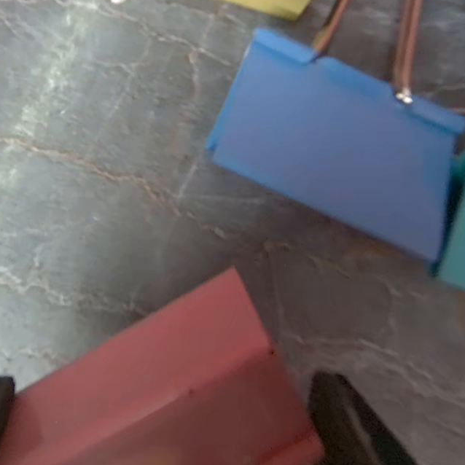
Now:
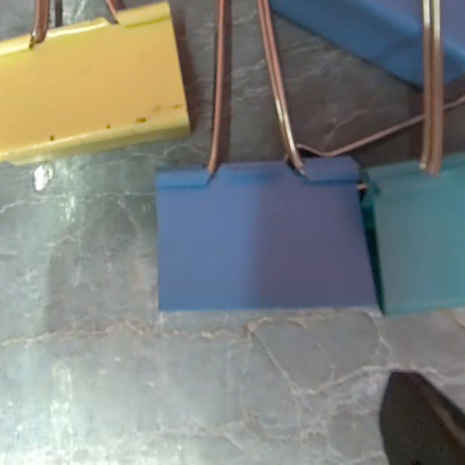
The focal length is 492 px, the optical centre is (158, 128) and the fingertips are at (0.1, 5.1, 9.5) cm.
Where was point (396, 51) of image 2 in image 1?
out of view
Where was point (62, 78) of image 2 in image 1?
out of view
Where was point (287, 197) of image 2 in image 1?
[381, 118]
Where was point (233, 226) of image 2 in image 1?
[316, 116]
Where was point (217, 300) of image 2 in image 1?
[272, 179]
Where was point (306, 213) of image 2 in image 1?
[394, 141]
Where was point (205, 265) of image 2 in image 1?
[272, 138]
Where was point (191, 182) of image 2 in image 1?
[291, 54]
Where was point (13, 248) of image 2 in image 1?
[60, 47]
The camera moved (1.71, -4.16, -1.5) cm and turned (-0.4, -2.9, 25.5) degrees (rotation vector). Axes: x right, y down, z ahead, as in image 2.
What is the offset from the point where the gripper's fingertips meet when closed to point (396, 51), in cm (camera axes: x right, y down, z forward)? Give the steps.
In image 1: out of view, so can't triangulate
Estimated depth ≈ 12.6 cm
Right of the camera ≈ 6.1 cm
Down from the camera ≈ -1.8 cm
From the fingertips = (right, down, depth) - fingertips = (6.1, -1.8, 12.6) - (0.1, 5.1, 9.5) = (6.0, -6.9, 3.1) cm
If I closed now, would that point be between the fingertips? no
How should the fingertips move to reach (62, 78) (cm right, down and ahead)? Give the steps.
In image 1: out of view, so can't triangulate
Estimated depth ≈ 12.6 cm
Right of the camera = (x - centre x) · depth / focal length = (62 - 158) · 12.6 / 492 = -2.5 cm
Down from the camera = (y - centre y) · depth / focal length = (78 - 128) · 12.6 / 492 = -1.3 cm
From the fingertips = (right, down, depth) - fingertips = (-2.5, -1.3, 12.6) - (0.1, 5.1, 9.5) = (-2.6, -6.4, 3.1) cm
If I closed now, would that point be between the fingertips? no
